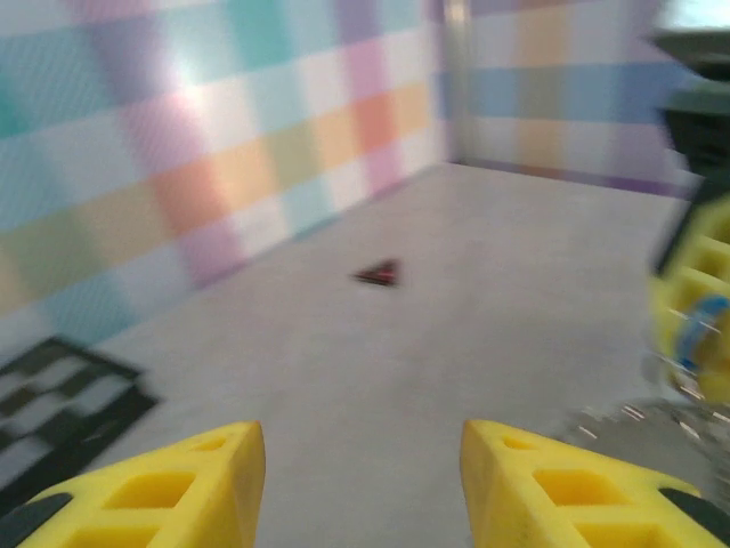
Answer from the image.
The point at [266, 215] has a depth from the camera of 69 cm.
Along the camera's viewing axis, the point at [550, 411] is 36 cm out.
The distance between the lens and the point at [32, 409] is 42 cm.
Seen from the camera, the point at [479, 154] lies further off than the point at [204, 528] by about 87 cm.
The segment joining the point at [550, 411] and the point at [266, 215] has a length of 49 cm.
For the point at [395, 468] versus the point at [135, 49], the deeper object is the point at [135, 49].
